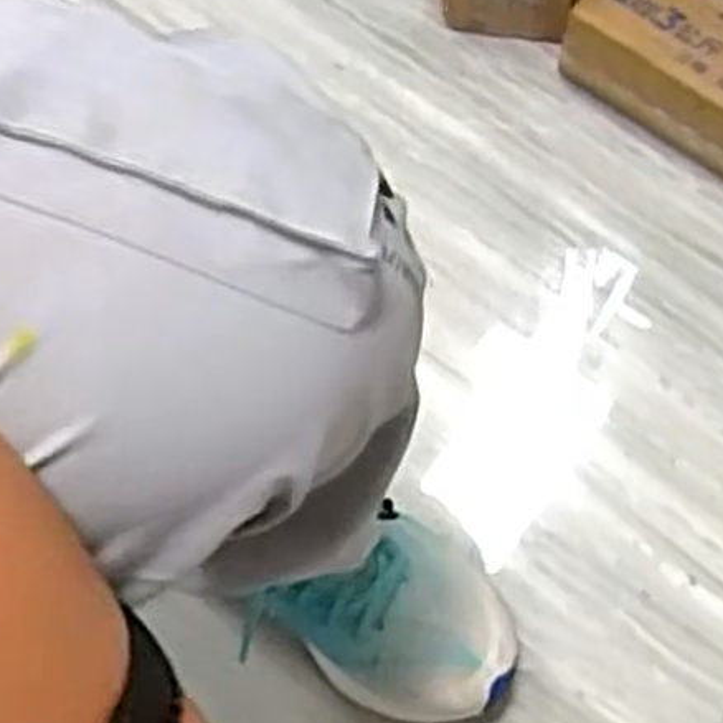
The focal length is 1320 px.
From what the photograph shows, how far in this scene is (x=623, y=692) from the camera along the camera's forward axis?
0.828 meters

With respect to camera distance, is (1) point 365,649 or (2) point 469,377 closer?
(1) point 365,649

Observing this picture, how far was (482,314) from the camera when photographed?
2.916 ft

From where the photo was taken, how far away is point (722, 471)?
85.0 cm

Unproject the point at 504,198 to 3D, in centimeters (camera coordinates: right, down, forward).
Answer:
(10.0, -11.4, 91.7)

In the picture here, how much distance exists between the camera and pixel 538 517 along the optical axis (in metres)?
0.851

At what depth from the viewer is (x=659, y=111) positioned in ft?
2.852

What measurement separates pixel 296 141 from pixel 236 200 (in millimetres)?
33

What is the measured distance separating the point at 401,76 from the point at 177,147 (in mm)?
626

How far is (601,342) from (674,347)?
0.161 ft

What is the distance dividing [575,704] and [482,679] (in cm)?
10.0

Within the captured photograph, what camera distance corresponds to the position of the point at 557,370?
0.871m

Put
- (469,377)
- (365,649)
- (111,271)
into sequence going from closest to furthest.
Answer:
1. (111,271)
2. (365,649)
3. (469,377)

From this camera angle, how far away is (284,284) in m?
0.332

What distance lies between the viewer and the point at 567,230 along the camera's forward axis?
2.980 ft

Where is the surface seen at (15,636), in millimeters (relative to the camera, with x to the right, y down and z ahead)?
(-76, 61, 307)

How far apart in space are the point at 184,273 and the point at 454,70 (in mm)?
653

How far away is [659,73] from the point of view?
0.832m

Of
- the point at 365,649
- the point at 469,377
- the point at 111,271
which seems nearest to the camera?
the point at 111,271

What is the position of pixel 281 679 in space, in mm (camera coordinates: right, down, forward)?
(-50, 202, 862)

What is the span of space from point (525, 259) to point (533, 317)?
0.142 ft

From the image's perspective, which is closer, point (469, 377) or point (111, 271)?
point (111, 271)
